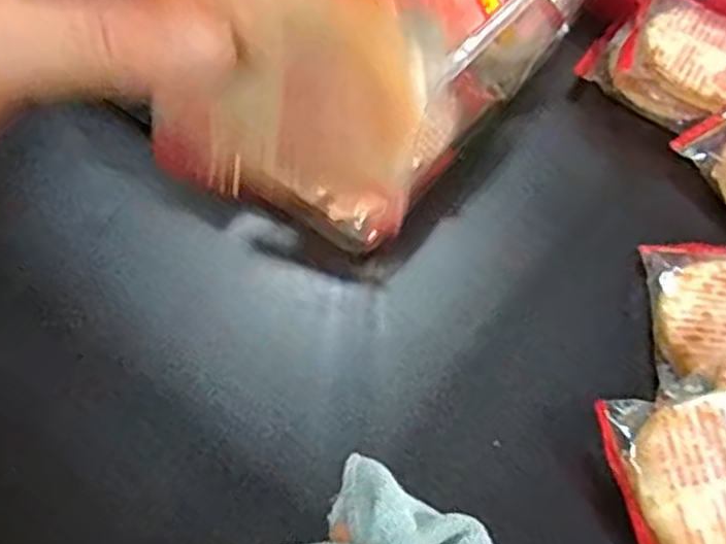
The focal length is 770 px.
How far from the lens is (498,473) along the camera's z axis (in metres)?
0.358

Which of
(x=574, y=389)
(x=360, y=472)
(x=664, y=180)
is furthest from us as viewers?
(x=664, y=180)

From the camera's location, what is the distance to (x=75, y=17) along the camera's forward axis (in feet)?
0.570

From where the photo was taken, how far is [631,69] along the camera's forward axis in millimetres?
482

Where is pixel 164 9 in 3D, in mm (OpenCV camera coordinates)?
(-47, -62, 185)

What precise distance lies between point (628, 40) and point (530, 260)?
0.171 m

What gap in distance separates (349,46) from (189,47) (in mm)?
39

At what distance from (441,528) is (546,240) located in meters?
0.220

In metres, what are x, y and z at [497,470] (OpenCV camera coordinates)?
(0.063, 0.093, 0.358)

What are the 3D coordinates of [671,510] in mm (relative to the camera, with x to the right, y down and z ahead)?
(131, 101, 325)

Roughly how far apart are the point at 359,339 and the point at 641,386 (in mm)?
141

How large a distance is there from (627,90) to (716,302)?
160mm

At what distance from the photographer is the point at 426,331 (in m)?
0.391

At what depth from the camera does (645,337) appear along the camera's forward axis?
39.6cm

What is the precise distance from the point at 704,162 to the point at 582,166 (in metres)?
0.067

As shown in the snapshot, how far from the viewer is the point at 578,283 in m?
0.416

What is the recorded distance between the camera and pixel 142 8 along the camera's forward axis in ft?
0.604

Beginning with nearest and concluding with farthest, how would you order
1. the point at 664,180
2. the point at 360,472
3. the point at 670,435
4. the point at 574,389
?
the point at 360,472
the point at 670,435
the point at 574,389
the point at 664,180

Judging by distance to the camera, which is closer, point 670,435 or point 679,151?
point 670,435

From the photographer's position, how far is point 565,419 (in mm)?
371

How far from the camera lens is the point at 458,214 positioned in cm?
43.7

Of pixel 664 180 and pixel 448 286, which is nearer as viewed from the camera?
pixel 448 286
